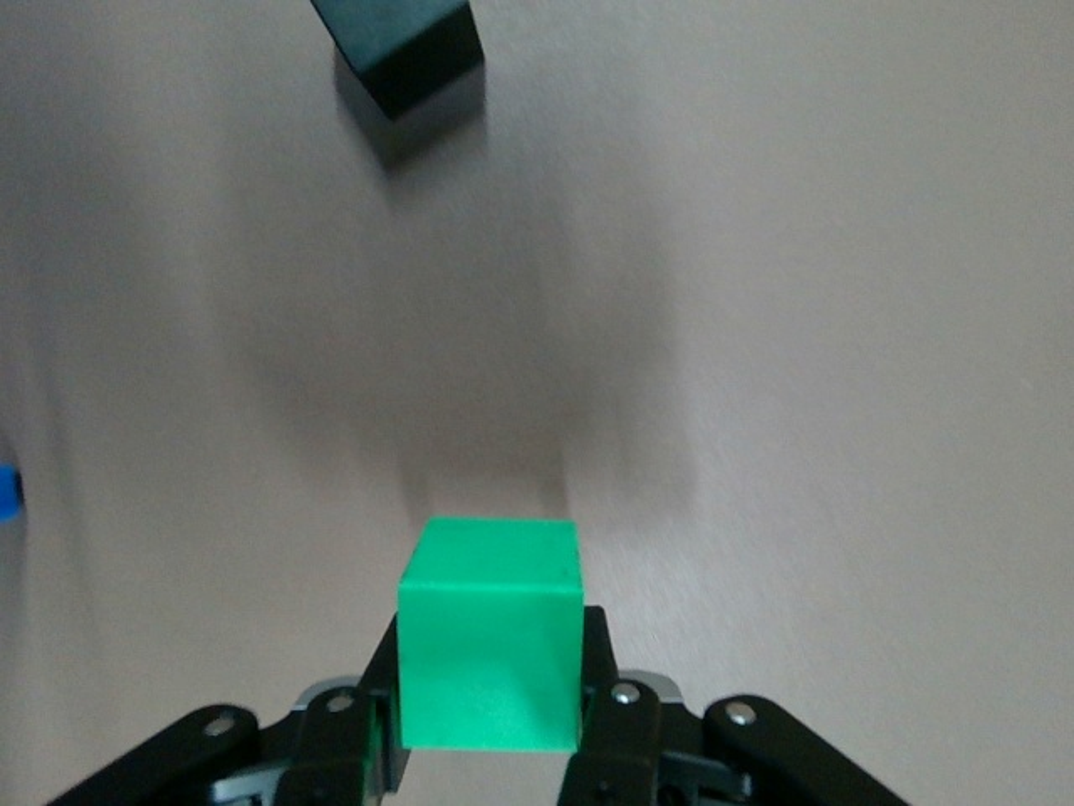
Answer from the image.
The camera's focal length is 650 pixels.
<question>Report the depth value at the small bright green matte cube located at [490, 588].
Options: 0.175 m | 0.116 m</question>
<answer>0.116 m</answer>
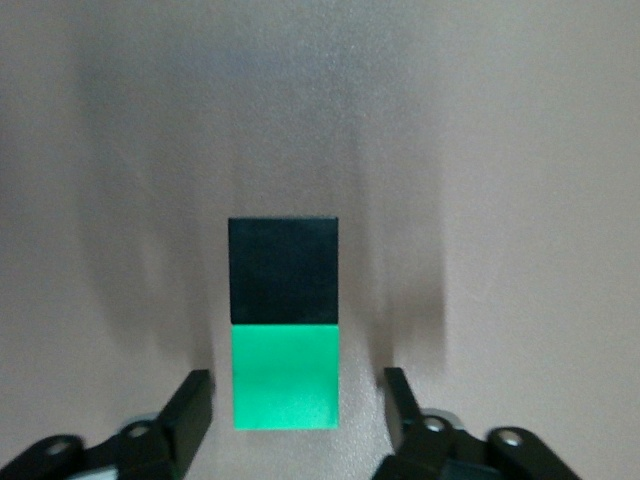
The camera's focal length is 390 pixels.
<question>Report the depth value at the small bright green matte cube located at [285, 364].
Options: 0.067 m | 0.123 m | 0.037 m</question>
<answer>0.123 m</answer>
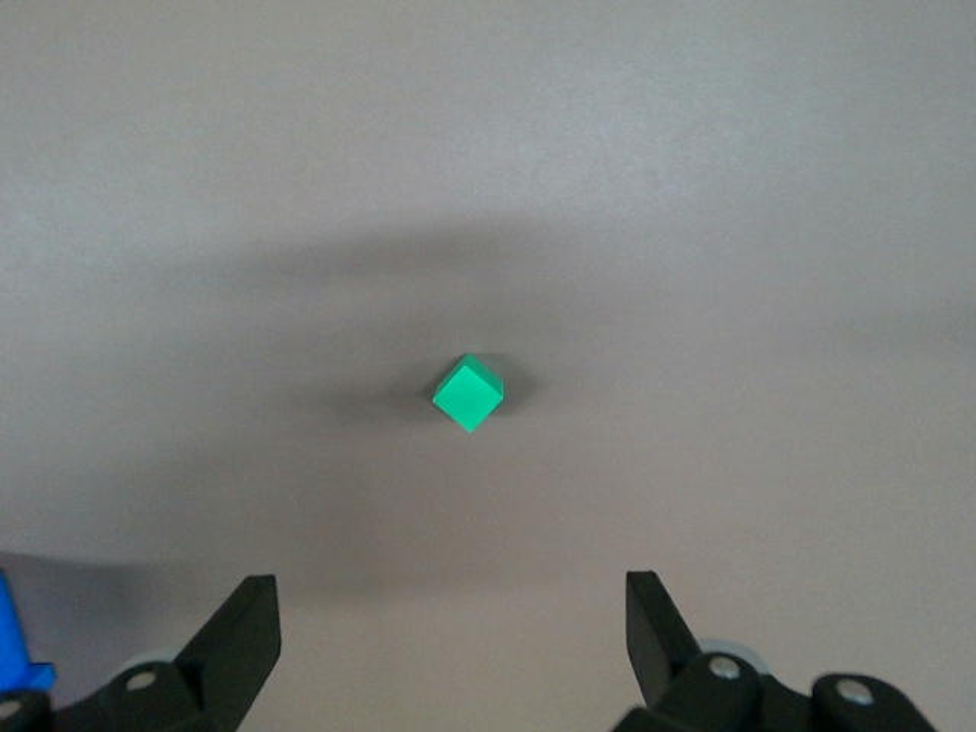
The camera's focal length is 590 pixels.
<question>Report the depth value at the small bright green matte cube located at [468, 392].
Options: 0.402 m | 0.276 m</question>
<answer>0.402 m</answer>
